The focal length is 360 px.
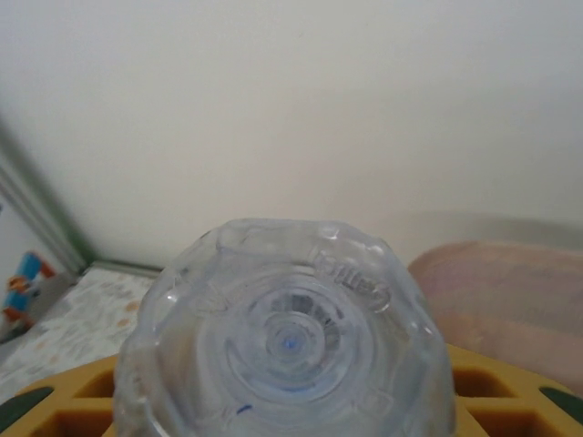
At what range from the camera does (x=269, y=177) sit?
0.555m

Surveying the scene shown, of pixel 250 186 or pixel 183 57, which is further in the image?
pixel 250 186

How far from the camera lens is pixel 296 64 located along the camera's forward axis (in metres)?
0.422

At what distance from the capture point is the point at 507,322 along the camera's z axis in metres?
0.371

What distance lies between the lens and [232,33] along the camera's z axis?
424 mm

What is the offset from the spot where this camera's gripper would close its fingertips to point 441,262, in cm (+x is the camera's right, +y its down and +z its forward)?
(14.0, 0.8, 24.4)

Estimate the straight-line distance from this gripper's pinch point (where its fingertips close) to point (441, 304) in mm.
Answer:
323

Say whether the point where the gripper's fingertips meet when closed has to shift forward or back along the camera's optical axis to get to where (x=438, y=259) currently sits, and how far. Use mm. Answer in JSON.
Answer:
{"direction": "forward", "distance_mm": 242}

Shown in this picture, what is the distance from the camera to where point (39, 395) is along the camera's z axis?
2.43 inches

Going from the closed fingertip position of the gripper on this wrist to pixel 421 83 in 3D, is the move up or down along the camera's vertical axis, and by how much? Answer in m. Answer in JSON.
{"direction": "up", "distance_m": 0.180}

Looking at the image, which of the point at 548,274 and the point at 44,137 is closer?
the point at 548,274

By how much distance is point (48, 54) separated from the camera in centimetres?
54.9

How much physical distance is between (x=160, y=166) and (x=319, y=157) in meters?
0.296

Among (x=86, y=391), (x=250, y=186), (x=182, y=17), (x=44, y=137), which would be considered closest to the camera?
(x=86, y=391)

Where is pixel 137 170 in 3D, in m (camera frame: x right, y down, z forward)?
(-0.286, -0.087, 0.659)

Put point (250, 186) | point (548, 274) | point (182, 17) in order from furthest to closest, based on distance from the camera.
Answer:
point (250, 186) → point (182, 17) → point (548, 274)

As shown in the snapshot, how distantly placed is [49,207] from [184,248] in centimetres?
33.9

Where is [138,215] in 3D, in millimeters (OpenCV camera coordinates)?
(-327, -5, 757)

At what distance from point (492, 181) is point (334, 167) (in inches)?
7.79

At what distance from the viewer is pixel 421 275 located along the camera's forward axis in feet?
1.102

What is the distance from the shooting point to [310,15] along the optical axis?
0.384 meters

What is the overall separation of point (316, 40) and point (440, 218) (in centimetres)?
28.7

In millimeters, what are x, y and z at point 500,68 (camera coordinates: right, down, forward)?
(207, -149, 354)

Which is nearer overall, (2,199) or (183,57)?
(183,57)

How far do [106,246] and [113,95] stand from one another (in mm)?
479

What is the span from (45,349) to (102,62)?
56.2 cm

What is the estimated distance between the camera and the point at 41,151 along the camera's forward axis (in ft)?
2.388
